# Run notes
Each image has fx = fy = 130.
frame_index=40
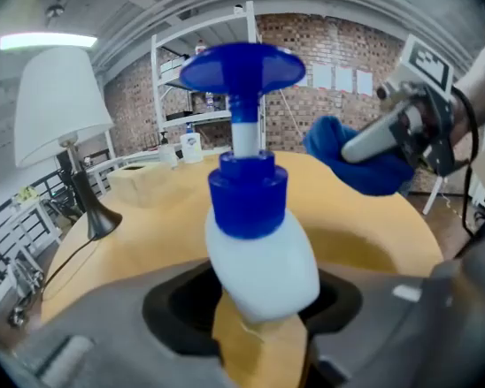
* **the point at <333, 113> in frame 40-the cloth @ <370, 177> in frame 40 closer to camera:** the cloth @ <370, 177> in frame 40
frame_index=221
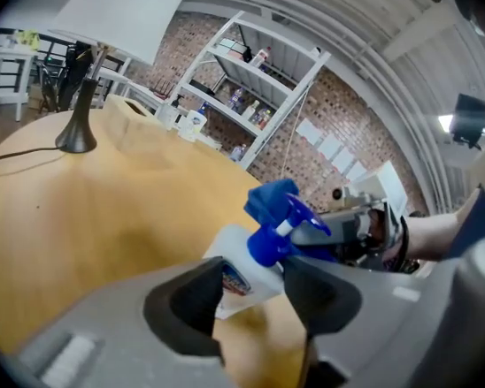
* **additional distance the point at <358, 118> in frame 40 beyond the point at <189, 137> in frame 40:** 517 millimetres
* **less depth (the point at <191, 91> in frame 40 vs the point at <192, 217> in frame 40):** the point at <192, 217> in frame 40
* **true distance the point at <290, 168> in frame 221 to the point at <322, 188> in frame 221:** 494 millimetres
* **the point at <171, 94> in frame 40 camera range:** 1446 millimetres
